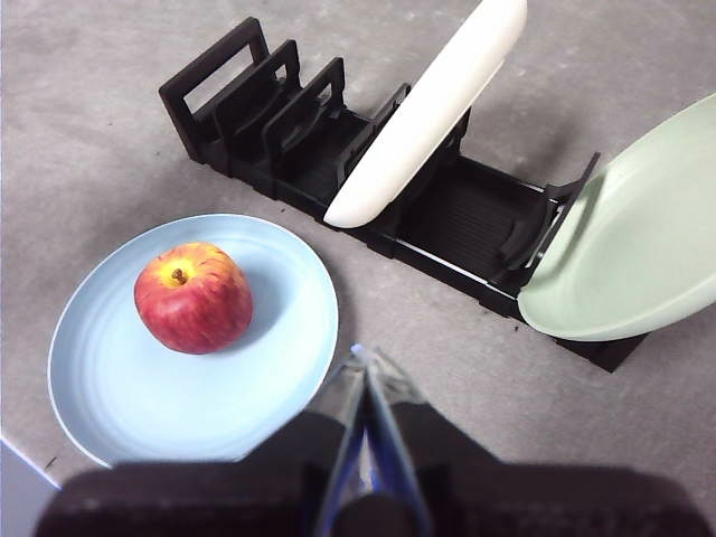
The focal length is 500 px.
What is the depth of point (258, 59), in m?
0.478
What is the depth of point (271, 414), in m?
0.339
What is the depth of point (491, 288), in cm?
36.3
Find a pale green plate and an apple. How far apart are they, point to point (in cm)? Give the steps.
Pale green plate: at (628, 267), depth ≈ 31.2 cm
Apple: at (192, 293), depth ≈ 31.0 cm
Difference across the image ≈ 26.8 cm
Depth difference = 31.2 − 31.0 = 0.2 cm
Distance = √(difference across the image² + depth difference²) = √(26.8² + 0.2²) = 26.8 cm
